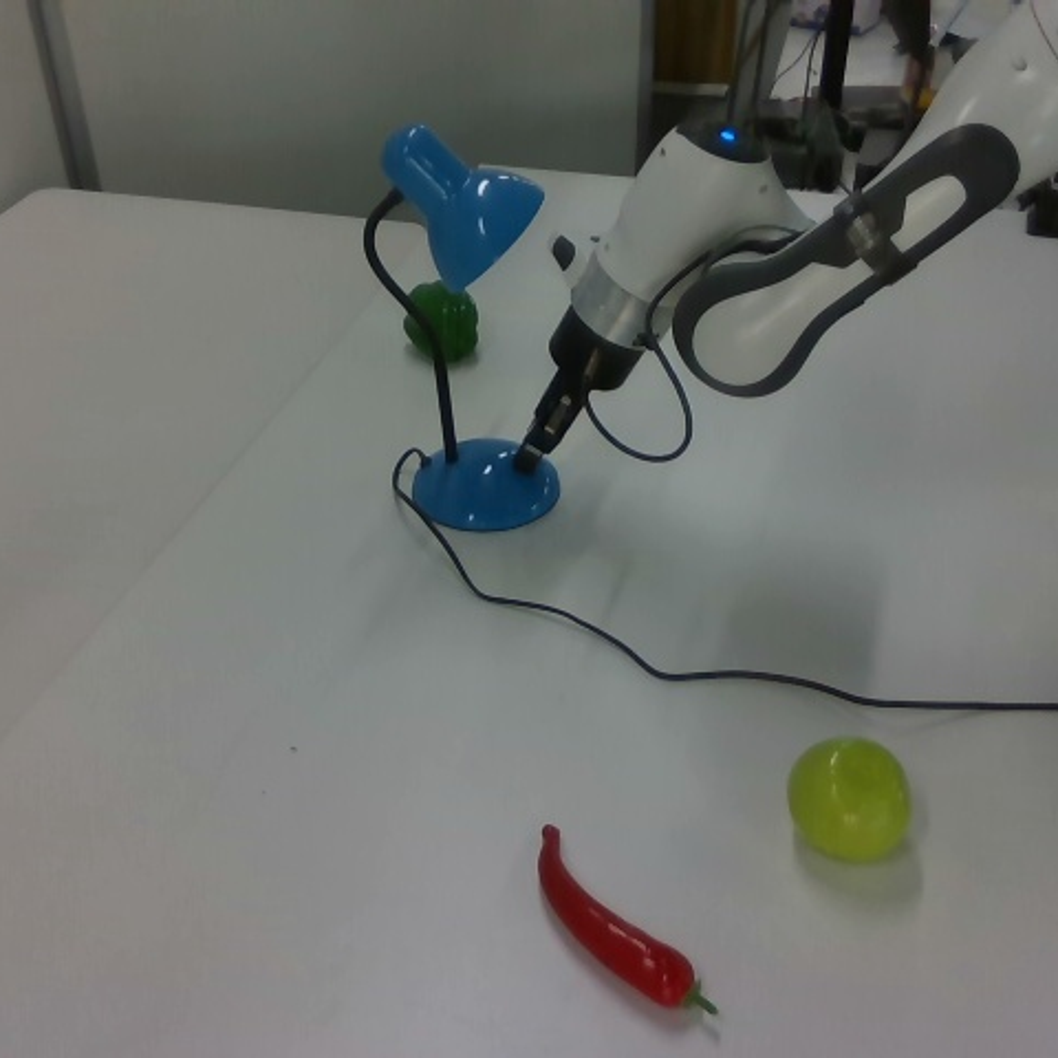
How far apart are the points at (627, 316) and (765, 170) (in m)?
0.15
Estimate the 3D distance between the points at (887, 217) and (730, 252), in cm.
13.2
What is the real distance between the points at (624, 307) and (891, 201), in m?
0.24
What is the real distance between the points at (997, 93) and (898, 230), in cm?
10.3
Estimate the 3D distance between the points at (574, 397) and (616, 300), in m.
0.10
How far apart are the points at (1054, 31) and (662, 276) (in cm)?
31.7
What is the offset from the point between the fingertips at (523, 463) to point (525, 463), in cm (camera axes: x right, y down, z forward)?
0.1, 0.1, -1.6
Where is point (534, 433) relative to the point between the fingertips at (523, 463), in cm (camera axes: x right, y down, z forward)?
0.6, -2.2, -9.3
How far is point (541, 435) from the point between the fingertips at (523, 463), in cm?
9.8
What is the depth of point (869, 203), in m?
0.90
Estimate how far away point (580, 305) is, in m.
1.09
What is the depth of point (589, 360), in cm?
110.9
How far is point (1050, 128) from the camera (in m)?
0.87
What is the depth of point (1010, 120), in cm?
86.5
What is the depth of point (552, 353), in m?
1.13
